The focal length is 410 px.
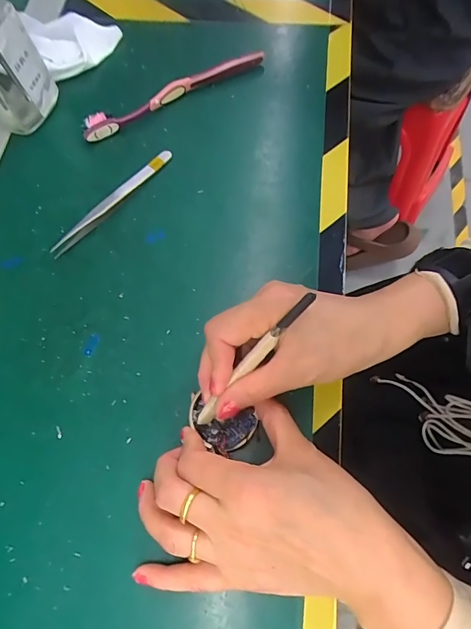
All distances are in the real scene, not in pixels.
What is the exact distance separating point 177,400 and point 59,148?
25.6 cm

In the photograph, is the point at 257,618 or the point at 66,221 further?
the point at 66,221

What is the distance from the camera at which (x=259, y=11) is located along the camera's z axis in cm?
41.2

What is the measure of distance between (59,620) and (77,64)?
439 mm

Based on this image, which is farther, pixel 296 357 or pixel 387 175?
pixel 387 175

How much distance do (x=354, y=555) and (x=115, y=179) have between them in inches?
12.40

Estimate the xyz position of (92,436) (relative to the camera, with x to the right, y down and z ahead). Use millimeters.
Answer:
(-94, 80, 268)

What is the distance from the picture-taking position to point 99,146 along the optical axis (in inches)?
14.14

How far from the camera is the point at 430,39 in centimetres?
64.6

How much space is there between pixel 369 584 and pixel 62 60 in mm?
476

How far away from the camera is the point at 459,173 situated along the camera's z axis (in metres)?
1.343

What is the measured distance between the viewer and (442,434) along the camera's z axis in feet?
1.146

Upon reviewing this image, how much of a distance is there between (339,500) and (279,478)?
0.102ft

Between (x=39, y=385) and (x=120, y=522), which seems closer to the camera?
(x=120, y=522)

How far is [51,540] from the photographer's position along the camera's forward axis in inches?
9.74

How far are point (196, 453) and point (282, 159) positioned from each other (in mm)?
248

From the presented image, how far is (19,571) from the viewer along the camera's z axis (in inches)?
9.51

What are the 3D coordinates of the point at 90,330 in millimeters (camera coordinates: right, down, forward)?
(-105, 12, 297)

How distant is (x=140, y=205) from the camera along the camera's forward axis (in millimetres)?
333

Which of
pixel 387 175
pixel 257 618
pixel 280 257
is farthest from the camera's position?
pixel 387 175

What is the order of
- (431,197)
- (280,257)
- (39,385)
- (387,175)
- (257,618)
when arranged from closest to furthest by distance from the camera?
1. (257,618)
2. (39,385)
3. (280,257)
4. (387,175)
5. (431,197)

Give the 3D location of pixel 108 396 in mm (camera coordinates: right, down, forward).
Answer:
(-87, 56, 278)

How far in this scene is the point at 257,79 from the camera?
391 millimetres
